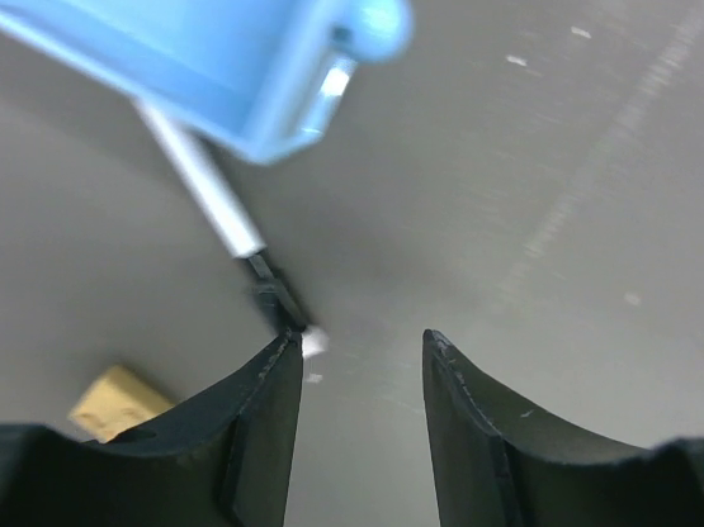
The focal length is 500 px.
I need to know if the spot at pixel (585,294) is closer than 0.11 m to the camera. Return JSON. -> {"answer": false}
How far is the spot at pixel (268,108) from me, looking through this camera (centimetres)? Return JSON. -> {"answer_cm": 9.1}
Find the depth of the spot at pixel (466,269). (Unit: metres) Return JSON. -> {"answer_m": 0.175}
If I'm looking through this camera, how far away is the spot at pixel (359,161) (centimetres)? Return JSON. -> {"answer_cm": 16.7}
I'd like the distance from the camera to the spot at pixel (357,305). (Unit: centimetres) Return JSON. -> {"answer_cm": 17.9}
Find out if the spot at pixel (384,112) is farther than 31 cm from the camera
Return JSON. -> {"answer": false}
